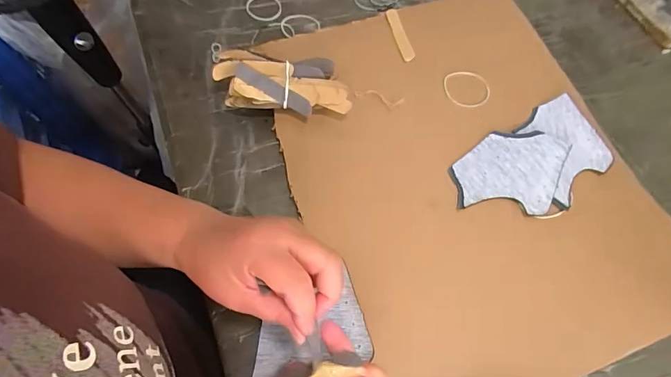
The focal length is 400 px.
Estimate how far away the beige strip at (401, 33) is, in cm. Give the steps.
Edges: (389, 9), (410, 61)
Real size: about 7.1 cm
Apparent size = sqrt((410 - 389)^2 + (61 - 9)^2) = 56 px
Distance from the camera = focal length * real size / apparent size = 400 * 7.1 / 56 = 50.7 cm
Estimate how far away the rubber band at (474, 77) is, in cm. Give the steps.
Edges: (443, 89), (491, 89)
Real size: about 5.9 cm
Apparent size = 491 - 443 = 48 px
Distance from the camera = focal length * real size / apparent size = 400 * 5.9 / 48 = 49.2 cm
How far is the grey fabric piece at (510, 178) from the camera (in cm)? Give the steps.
Edges: (449, 170), (561, 170)
Real size: about 12.4 cm
Apparent size = 561 - 449 = 112 px
Distance from the camera = focal length * real size / apparent size = 400 * 12.4 / 112 = 44.3 cm
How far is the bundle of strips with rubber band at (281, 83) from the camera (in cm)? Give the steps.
Edges: (212, 78), (349, 92)
Real size: about 15.3 cm
Apparent size = sqrt((349 - 212)^2 + (92 - 78)^2) = 138 px
Distance from the camera = focal length * real size / apparent size = 400 * 15.3 / 138 = 44.3 cm
